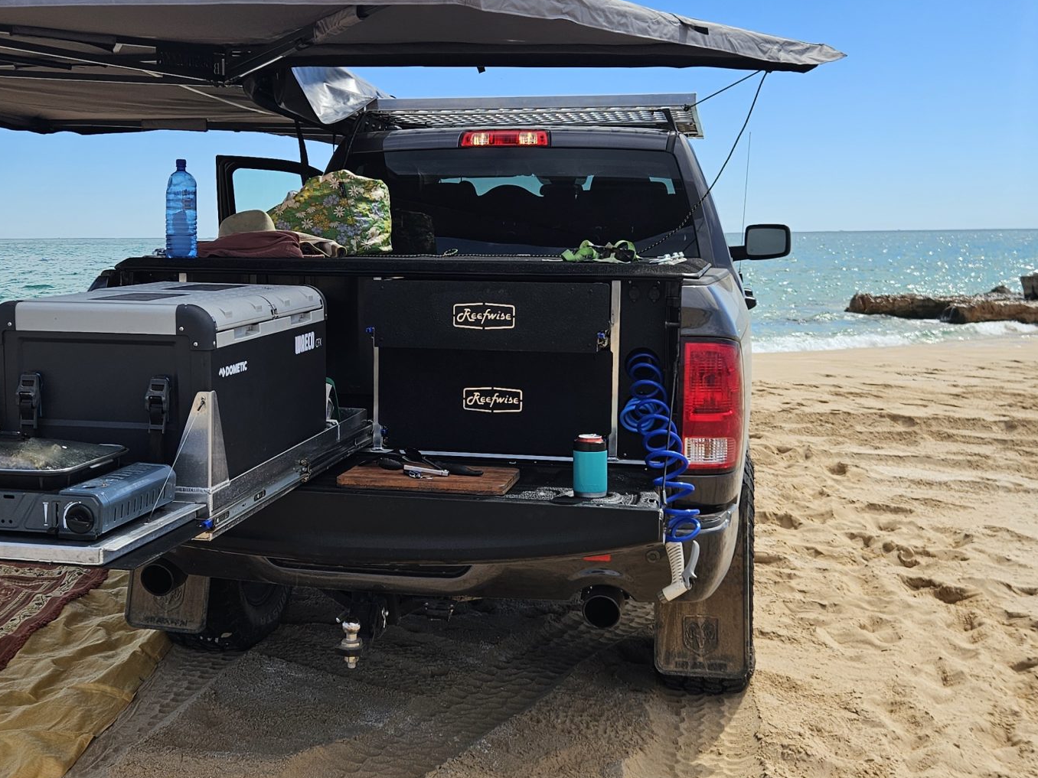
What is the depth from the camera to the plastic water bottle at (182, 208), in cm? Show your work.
Opposite edges: (182, 159), (180, 258)
Actual span across the view ≈ 35.7 cm
Span in the image = √((182 - 180)² + (258 - 159)²) = 99 px
Focal length ≈ 1070 px
Depth = focal length × actual span / span in the image = 1070 × 35.7 / 99 = 385.8 cm
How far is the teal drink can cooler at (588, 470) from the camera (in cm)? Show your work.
Opposite edges: (590, 433), (590, 498)
Actual span across the view ≈ 18.0 cm
Span in the image = 498 - 433 = 65 px
Depth = focal length × actual span / span in the image = 1070 × 18.0 / 65 = 296.3 cm
